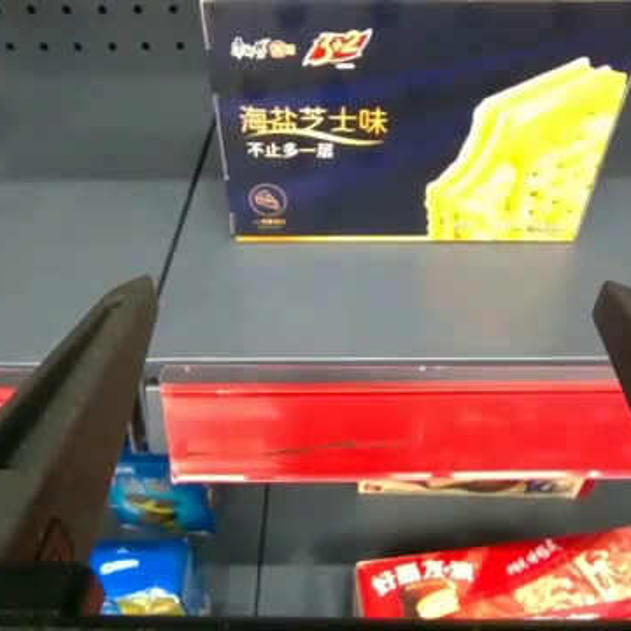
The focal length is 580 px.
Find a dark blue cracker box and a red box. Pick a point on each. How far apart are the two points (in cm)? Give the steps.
Dark blue cracker box: at (421, 123), depth ≈ 24.6 cm
Red box: at (535, 579), depth ≈ 47.6 cm
Difference across the image ≈ 32.6 cm
Depth difference = 47.6 − 24.6 = 23.0 cm
Total distance = √(difference across the image² + depth difference²) = √(32.6² + 23.0²) = 39.9 cm
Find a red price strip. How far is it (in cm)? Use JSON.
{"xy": [482, 430], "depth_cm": 23.0}
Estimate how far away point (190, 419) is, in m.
0.226
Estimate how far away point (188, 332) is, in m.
0.236
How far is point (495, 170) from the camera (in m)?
0.261
